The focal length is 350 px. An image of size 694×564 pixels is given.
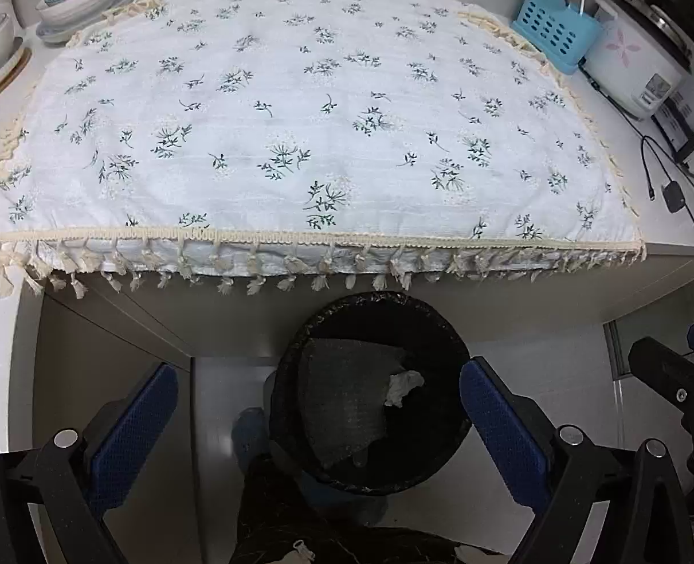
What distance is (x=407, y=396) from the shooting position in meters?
0.60

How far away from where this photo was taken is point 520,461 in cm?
7.3

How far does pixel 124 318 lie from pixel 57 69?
16.12 inches

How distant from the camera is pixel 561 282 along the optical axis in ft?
1.73

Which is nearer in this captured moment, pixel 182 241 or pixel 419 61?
pixel 182 241

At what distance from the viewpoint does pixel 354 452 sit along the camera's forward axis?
0.51 meters

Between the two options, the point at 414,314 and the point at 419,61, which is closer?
the point at 419,61

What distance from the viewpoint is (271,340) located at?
72.8 cm

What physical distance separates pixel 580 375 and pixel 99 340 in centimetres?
158.3

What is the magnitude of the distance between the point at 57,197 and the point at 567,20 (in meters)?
0.81

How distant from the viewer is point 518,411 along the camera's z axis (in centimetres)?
8.1

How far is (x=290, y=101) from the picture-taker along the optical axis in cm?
32.9

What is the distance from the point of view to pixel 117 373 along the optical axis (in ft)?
1.48

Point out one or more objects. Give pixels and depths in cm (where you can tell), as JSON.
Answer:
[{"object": "crumpled white tissue", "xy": [402, 387], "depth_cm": 59.3}, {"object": "blue utensil holder", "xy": [556, 30], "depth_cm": 44.9}, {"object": "rice cooker", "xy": [636, 59]}, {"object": "floral cloth", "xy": [298, 122], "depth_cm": 31.9}, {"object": "black round trash bin", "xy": [453, 443], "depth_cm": 45.3}, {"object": "grey bubble-wrap sheet", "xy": [349, 403], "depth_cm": 51.7}]

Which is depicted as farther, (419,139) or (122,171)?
(419,139)

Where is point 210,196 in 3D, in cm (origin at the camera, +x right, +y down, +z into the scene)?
(-11.3, -7.1, 27.2)

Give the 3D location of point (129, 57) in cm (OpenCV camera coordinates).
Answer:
(-28.1, -29.7, 32.9)

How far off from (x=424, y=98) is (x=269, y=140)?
0.19 meters
